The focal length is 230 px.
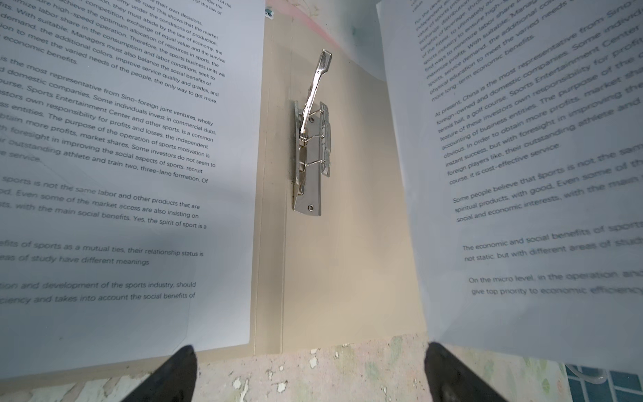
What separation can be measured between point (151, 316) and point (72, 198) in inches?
3.01

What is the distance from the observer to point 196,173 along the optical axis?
165 millimetres

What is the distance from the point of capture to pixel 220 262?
15.9 cm

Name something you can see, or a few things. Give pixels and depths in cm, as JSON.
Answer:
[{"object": "open tan folder", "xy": [345, 280], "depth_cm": 22.0}, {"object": "metal clip", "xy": [311, 154], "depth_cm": 22.7}]

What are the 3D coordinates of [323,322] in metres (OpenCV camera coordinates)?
(0.002, 0.100, 0.196)

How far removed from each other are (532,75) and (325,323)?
210mm

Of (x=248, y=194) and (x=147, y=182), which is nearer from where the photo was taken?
(x=147, y=182)

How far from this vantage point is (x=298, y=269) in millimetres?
194

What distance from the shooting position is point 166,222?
0.146 meters

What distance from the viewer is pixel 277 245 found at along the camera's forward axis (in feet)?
0.617

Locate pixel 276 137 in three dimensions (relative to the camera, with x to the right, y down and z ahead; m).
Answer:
(-0.042, -0.052, 0.213)

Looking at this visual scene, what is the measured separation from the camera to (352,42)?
327 millimetres

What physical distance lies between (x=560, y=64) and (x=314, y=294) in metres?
0.205

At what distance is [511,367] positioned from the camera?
15.00 inches

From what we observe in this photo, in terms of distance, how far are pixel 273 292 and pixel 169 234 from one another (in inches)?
3.28

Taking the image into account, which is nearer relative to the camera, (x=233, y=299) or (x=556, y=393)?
(x=233, y=299)

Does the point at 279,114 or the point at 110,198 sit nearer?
the point at 110,198

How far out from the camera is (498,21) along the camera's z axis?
0.159 m
